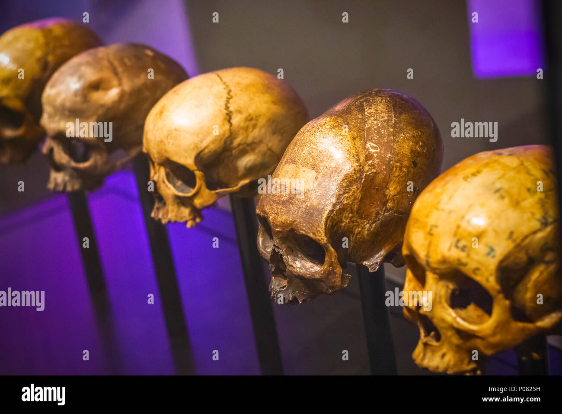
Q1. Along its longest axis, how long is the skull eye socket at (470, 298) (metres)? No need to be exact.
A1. About 0.04 m.

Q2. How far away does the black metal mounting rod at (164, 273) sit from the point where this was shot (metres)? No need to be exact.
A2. It's about 1.04 m away.

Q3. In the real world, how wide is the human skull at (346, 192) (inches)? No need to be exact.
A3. That'd be about 5 in.

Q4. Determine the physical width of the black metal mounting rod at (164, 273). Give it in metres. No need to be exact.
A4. Somewhere near 0.02 m.

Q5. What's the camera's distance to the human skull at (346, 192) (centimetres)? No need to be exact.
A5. Its depth is about 70 cm.

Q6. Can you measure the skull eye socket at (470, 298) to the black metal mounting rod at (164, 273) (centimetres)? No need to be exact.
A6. Around 47 cm, point to point.

